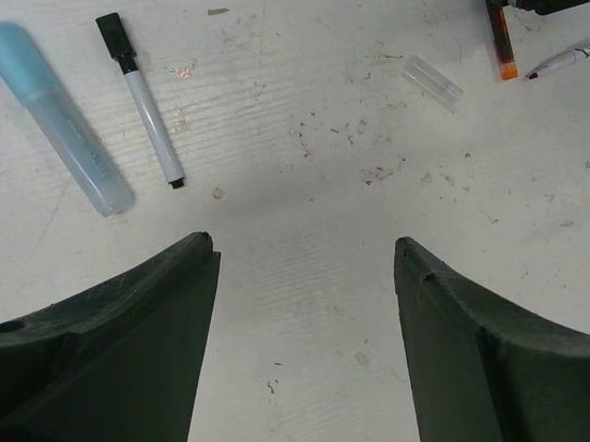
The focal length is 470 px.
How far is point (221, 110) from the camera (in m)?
0.28
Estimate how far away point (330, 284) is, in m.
0.30
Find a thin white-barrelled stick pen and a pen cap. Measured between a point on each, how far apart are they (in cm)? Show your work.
Thin white-barrelled stick pen: pixel (121, 50), depth ≈ 26.0 cm
Pen cap: pixel (8, 45), depth ≈ 24.3 cm
Offset in the image plane ≈ 5.3 cm
Depth offset = 26.0 − 24.3 = 1.7 cm
Total distance = √(offset in the image plane² + depth offset²) = √(5.3² + 1.7²) = 5.6 cm
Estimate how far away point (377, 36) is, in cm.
29.6
